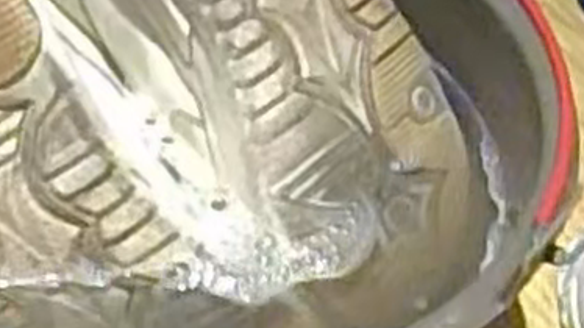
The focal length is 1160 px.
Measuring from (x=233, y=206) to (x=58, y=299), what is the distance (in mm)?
71

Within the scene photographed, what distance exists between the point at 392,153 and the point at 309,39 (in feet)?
0.185

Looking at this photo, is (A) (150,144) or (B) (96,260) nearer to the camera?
(B) (96,260)

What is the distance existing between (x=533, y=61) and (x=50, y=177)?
0.198 m

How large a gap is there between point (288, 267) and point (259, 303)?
0.053ft

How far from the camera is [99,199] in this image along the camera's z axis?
16.18 inches

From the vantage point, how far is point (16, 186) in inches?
16.03

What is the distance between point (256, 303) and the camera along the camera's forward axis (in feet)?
1.357

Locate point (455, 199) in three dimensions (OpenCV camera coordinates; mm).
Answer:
(65, 14, 459)

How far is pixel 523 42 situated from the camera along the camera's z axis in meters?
0.467

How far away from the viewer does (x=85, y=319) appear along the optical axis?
0.417m

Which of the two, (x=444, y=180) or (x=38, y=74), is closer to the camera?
(x=38, y=74)

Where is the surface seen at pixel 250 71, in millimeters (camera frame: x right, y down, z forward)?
(-15, -33, 418)

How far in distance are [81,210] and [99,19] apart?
0.083 meters

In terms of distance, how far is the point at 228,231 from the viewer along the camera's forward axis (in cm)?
42.9

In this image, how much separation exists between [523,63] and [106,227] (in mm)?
181

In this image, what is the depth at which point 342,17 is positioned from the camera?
17.54 inches

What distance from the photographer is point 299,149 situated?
16.90 inches

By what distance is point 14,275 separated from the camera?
1.355ft

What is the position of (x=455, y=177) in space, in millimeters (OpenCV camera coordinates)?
(65, 5, 462)
